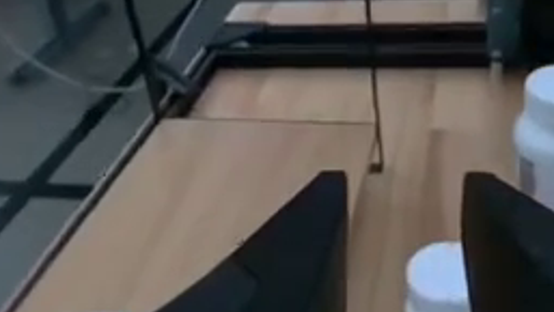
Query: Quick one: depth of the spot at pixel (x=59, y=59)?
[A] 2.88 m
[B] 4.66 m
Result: [A]
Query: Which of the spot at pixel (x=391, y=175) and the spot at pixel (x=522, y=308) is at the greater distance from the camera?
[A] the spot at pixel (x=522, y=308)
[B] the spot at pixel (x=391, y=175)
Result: [B]
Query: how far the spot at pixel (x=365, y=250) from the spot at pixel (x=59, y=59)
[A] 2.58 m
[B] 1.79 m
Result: [A]
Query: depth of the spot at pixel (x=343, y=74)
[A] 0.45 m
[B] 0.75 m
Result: [B]
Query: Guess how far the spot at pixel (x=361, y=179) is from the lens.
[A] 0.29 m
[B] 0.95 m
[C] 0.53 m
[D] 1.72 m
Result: [C]
